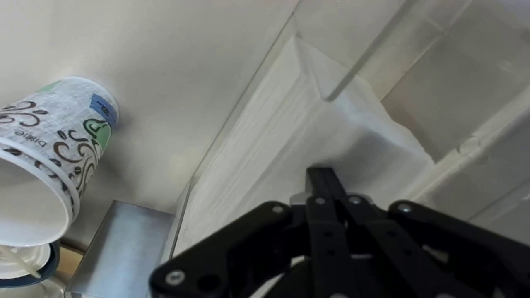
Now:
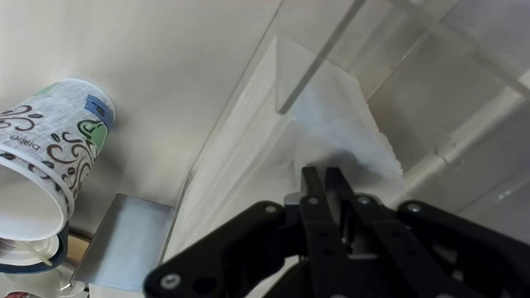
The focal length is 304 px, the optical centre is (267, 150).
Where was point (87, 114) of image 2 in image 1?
[92, 112]
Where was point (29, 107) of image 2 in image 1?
[32, 103]
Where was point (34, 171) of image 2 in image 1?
[41, 168]
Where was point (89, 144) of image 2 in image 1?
[95, 144]
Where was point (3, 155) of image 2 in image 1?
[8, 150]
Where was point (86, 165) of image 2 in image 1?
[91, 166]
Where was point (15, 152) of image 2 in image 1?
[21, 147]
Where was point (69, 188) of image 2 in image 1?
[76, 188]
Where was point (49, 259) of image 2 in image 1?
[37, 271]
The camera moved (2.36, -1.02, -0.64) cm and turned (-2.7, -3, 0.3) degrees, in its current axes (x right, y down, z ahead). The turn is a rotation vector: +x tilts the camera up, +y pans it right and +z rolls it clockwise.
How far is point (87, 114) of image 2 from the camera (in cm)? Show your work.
In image 1: (92, 112)
Lens distortion: small
Without the rotation = (92, 112) rotated by (2.7, 3, -0.3) degrees = (111, 99)
Parallax in x = 111 − 87 = 24 px
Pixels from centre = 111 − 267 = -156 px
Depth = (focal length × move right − pixels from centre × move ahead) / parallax = (304 × 2.36 − (-156) × (-0.64)) / 24 = (717.44 − 99.84) / 24 = 617.6 / 24 = 25.7 cm
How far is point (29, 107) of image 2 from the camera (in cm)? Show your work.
In image 1: (32, 103)
Lens distortion: small
Without the rotation = (32, 103) rotated by (2.7, 3, -0.3) degrees = (54, 91)
Parallax in x = 54 − 29 = 25 px
Pixels from centre = 54 − 267 = -213 px
Depth = (focal length × move right − pixels from centre × move ahead) / parallax = (304 × 2.36 − (-213) × (-0.64)) / 25 = (717.44 − 136.32) / 25 = 581.12 / 25 = 23.2 cm
